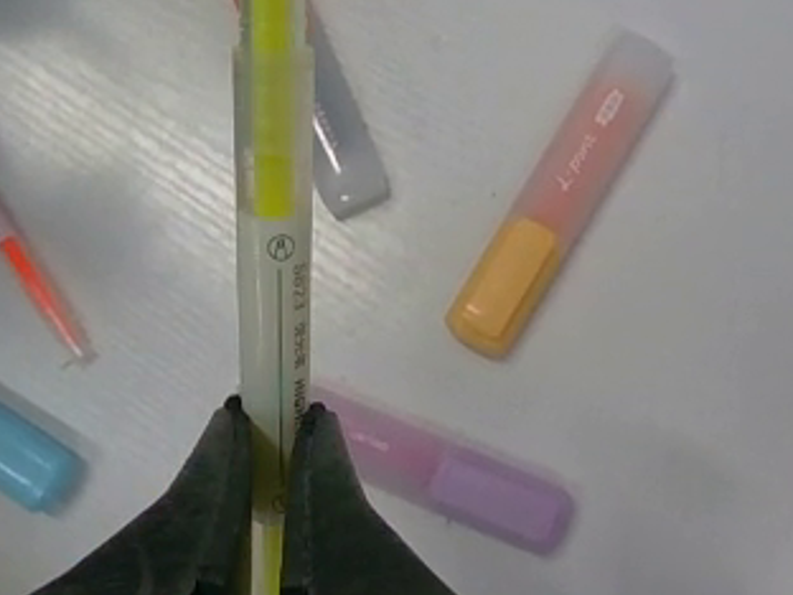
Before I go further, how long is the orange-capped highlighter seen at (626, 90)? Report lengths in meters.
About 0.121 meters.
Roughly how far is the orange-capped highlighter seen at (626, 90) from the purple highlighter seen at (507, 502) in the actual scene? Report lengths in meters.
About 0.144 meters.
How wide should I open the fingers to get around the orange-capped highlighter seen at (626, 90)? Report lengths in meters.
About 0.024 meters.
